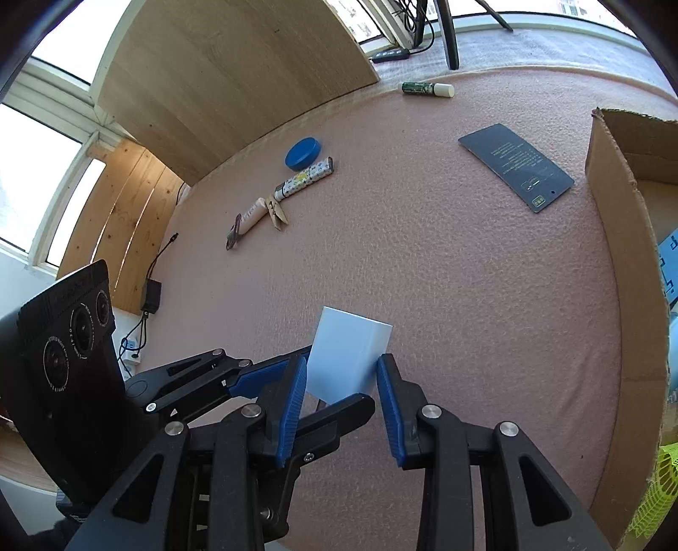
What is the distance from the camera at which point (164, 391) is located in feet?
0.384

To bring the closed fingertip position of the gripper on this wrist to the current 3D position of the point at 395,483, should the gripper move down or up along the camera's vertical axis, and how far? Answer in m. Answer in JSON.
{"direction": "down", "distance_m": 0.093}

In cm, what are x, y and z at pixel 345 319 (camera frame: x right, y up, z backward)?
(0.2, -1.2, -12.5)

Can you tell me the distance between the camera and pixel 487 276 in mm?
151

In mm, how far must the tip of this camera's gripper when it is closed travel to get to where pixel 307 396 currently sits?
89

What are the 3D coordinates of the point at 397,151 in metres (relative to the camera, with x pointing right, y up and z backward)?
(0.056, 0.138, -0.223)

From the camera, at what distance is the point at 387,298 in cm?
18.8

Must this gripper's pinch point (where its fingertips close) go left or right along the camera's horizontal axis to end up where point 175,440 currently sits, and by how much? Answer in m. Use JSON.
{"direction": "left", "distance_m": 0.052}

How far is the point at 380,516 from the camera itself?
0.447ft

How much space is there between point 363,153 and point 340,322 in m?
0.204

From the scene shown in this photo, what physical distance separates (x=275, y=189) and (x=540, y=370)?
32.1cm

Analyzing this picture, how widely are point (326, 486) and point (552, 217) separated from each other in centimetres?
26.1

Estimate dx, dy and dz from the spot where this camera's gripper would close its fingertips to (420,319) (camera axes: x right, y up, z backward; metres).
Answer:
(0.053, 0.020, -0.040)

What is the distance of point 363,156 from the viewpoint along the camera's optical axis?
246 millimetres

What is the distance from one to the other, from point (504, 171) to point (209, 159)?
1.894ft

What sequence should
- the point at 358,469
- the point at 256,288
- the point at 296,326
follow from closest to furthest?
the point at 358,469
the point at 296,326
the point at 256,288

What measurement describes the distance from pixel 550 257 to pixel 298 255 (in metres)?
0.217

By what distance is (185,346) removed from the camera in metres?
0.342

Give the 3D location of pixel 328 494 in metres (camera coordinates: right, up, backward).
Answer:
(-0.010, -0.158, -0.163)

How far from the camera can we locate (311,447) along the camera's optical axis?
0.089 metres

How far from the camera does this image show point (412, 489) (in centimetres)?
13.4

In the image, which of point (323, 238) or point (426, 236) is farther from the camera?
point (323, 238)

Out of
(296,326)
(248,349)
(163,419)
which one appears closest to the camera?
(163,419)

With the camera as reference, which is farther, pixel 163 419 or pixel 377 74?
pixel 377 74

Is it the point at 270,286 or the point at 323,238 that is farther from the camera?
the point at 270,286

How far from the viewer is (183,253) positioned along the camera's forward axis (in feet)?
1.474

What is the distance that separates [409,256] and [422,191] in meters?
0.059
